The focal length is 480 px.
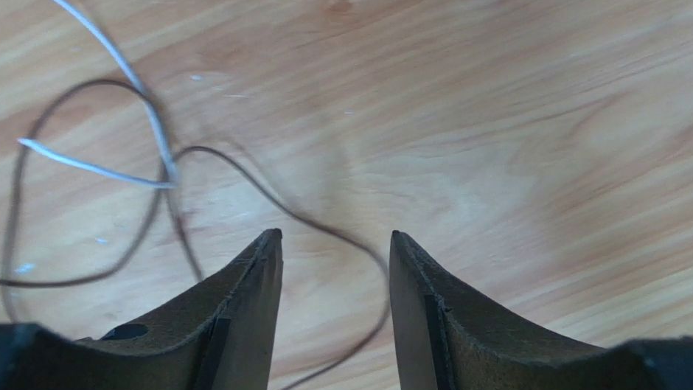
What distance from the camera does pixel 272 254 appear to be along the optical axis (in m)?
0.122

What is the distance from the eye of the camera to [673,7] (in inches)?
7.31

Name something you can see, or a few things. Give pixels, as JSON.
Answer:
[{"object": "thin brown cable", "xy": [18, 177]}]

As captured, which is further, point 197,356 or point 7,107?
point 7,107

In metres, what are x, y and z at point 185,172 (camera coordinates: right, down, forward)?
(-0.068, -0.010, 0.199)

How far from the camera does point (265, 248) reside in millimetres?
123

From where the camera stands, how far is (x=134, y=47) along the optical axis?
188mm

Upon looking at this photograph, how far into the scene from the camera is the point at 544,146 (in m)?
0.197

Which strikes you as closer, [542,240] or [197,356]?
[197,356]

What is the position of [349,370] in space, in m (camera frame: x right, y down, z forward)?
(0.001, 0.080, 0.219)

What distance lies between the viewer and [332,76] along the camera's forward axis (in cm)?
19.1

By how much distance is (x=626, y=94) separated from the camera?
0.633ft

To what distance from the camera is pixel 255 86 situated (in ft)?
0.629

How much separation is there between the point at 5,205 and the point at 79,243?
0.115 feet

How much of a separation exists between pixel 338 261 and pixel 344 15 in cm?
10.1

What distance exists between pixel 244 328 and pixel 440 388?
0.035m

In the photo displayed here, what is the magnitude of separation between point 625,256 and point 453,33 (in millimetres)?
121
